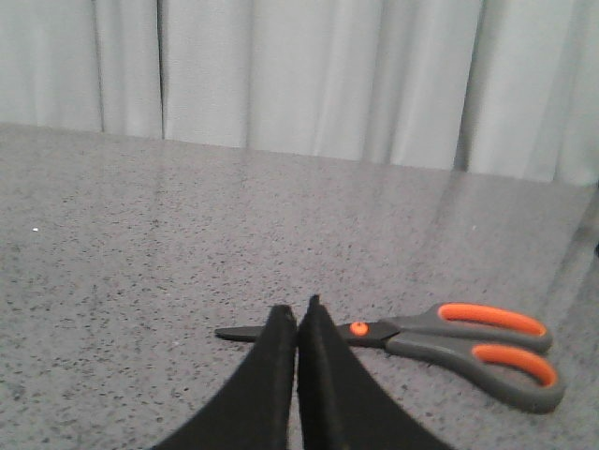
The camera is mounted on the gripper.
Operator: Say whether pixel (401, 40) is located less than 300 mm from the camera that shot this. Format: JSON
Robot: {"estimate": false}
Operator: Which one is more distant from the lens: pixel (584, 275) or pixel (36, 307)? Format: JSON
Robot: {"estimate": "pixel (584, 275)"}
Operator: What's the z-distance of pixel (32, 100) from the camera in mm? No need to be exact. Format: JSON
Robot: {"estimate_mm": 557}
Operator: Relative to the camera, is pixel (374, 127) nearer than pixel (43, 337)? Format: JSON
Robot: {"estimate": false}
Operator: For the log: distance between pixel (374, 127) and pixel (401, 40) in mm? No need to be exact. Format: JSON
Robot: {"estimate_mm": 113}
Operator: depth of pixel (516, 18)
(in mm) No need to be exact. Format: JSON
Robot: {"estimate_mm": 577}
